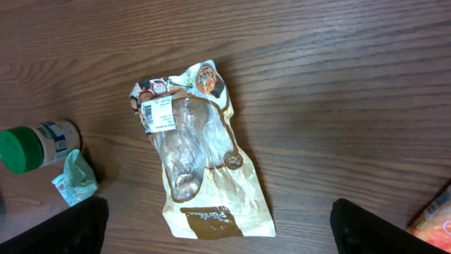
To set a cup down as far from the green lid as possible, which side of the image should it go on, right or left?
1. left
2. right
2
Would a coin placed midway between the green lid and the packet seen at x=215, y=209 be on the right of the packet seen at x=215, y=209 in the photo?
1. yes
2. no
2
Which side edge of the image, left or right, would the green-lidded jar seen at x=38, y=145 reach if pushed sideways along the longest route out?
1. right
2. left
1
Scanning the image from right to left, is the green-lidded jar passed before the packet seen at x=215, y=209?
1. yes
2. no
2
